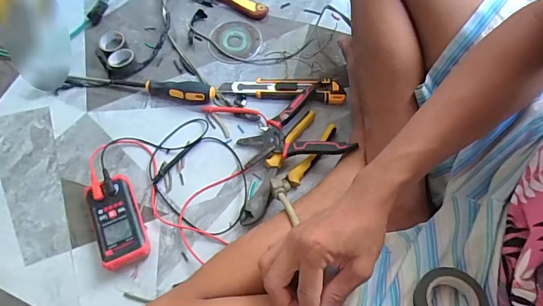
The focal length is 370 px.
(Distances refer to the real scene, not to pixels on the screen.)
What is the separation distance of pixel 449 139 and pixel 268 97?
0.31 meters

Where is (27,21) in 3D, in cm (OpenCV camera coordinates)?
(-42.9, -23.1, 64.9)

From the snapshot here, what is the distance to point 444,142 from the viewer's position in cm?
34.8

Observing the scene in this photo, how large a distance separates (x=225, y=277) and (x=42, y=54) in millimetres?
518

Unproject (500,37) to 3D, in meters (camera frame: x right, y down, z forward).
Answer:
(0.218, -0.109, 0.352)

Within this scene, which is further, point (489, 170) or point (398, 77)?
point (398, 77)

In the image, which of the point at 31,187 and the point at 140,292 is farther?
the point at 31,187

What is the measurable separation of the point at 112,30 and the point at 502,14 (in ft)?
1.92

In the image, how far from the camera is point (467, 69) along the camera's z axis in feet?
1.15

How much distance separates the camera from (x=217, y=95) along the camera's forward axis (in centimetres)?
59.4

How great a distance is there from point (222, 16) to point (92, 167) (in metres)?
0.34

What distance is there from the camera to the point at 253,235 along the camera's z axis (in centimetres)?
41.8

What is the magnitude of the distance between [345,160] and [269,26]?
294mm

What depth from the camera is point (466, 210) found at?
39.1 cm

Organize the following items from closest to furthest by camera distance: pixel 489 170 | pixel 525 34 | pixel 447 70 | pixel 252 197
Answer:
pixel 525 34 < pixel 489 170 < pixel 447 70 < pixel 252 197

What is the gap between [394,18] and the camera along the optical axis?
1.453 ft

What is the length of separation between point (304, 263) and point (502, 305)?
0.18 m

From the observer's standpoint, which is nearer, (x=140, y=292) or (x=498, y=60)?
(x=498, y=60)

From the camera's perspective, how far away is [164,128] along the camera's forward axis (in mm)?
578

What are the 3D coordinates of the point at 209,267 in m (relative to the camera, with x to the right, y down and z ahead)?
(-0.067, 0.123, 0.400)

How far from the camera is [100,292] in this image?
48.0 cm

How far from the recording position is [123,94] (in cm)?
59.6

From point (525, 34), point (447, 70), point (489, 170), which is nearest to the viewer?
point (525, 34)
